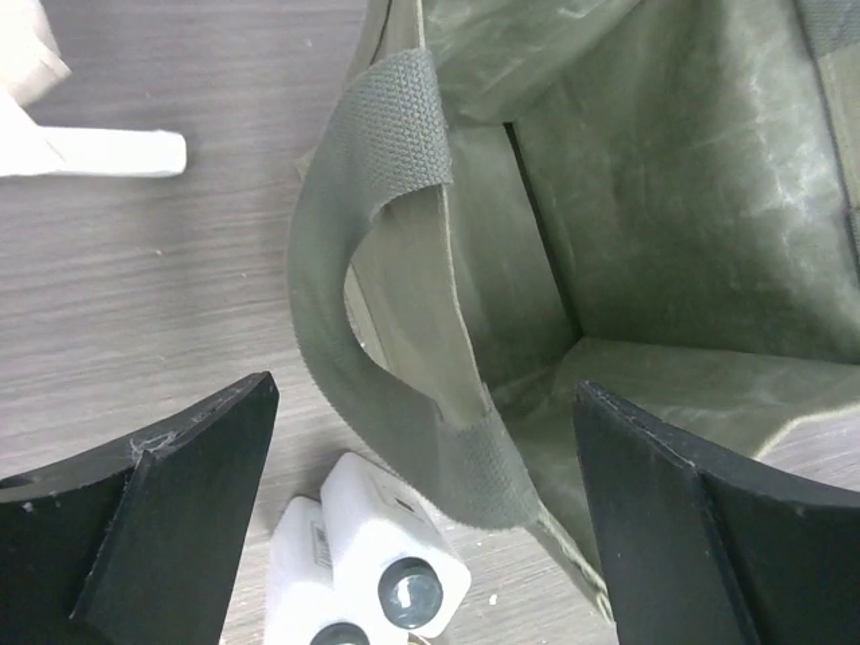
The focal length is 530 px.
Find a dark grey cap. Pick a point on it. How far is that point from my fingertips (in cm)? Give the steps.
Where the fingertips would meet: pixel (422, 384), depth ≈ 14.9 cm
Dark grey cap: pixel (410, 587), depth ≈ 28.2 cm
Forward = object depth − fingertip depth = 28.2 − 14.9 = 13.3 cm
Right of the fingertips ≈ -0.8 cm
Down from the fingertips ≈ 12.5 cm
Total distance = √(forward² + right² + down²) = √(13.3² + (-0.8)² + 12.5²) = 18.3 cm
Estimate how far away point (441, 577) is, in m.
0.300
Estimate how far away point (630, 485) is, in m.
0.105
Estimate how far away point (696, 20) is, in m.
0.274
